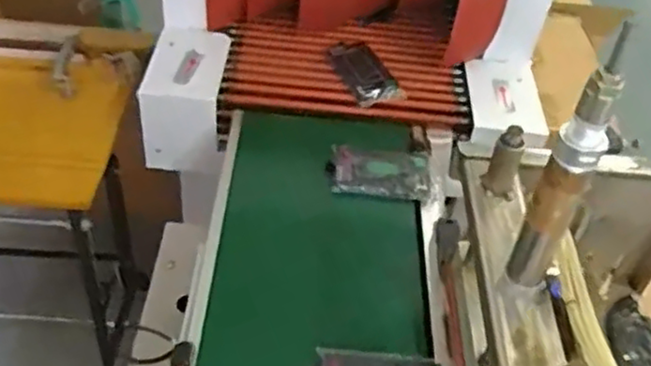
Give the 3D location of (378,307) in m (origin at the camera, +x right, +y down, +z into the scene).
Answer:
(0.090, 0.211, 1.179)

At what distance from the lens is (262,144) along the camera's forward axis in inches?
44.26

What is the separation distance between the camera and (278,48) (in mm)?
1171

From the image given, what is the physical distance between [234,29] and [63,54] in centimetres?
30.3

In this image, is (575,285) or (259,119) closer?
(575,285)

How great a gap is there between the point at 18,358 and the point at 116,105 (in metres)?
0.720

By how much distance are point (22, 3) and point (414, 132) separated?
4.831 feet

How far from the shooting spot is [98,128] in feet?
3.536

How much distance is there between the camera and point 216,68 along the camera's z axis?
1103mm

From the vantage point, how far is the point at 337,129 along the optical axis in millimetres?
1121

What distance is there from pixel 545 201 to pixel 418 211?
42.3cm

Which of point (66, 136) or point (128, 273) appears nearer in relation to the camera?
point (66, 136)

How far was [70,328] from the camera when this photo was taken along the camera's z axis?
1532 mm

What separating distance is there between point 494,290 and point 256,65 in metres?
0.666

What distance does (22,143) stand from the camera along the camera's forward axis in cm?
106.7

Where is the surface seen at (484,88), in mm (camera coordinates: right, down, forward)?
(271, -161, 1185)

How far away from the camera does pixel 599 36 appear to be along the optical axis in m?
1.931

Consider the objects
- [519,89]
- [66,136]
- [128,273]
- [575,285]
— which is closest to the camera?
[575,285]

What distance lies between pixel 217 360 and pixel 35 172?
16.99 inches

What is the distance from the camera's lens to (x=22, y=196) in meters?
1.001

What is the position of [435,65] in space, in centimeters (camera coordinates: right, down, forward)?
(18.6, -19.9, 117.3)

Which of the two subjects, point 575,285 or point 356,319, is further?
point 356,319

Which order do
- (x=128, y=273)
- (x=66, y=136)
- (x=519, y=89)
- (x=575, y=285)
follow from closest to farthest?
(x=575, y=285), (x=66, y=136), (x=519, y=89), (x=128, y=273)
